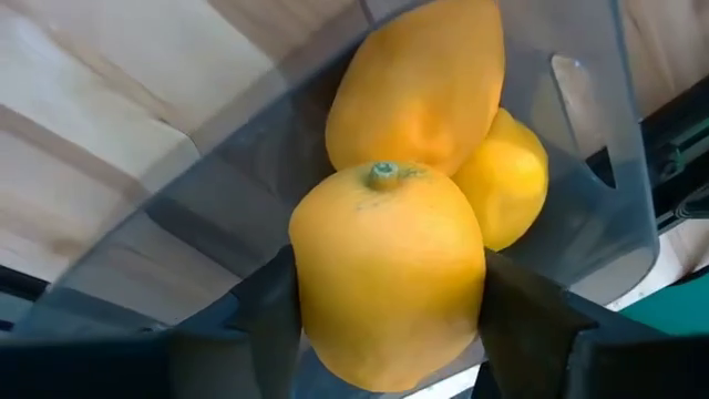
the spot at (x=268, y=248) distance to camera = 0.213m.
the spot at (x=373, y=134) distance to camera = 0.114m.
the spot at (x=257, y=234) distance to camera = 0.205m.
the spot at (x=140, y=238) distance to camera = 0.195m.
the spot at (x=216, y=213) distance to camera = 0.192m.
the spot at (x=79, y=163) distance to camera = 0.164m.
